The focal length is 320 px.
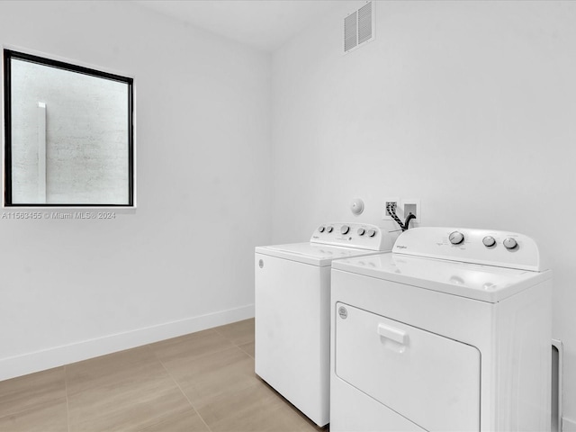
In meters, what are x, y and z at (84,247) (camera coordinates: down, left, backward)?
(0.21, 1.36, -2.12)

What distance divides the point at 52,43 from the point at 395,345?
256 centimetres

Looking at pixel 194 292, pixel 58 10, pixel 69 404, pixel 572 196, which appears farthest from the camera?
pixel 194 292

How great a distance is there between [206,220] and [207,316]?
0.81m

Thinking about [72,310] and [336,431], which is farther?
[72,310]

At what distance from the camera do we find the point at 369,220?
2094 millimetres

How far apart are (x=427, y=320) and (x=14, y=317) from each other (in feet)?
7.49

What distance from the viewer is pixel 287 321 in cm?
161

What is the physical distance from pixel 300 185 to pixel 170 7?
64.1 inches

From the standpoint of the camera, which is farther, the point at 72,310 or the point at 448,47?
the point at 72,310

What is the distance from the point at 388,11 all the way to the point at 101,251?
2.44 metres

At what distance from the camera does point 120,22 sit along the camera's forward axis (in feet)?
7.28

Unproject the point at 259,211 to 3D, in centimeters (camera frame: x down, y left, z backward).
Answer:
(-4, 26, -297)

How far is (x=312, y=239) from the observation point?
207cm

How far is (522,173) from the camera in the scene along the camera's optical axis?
143 cm

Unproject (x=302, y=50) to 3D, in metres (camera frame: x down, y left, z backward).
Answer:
(-1.36, -0.12, -2.63)

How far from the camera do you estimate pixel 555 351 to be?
4.46ft

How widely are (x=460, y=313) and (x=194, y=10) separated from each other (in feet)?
8.50

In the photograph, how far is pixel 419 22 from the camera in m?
1.81

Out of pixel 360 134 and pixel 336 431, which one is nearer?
pixel 336 431

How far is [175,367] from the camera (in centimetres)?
202

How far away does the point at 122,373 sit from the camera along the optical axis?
6.40ft

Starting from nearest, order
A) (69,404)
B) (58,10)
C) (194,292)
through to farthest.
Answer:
(69,404) < (58,10) < (194,292)
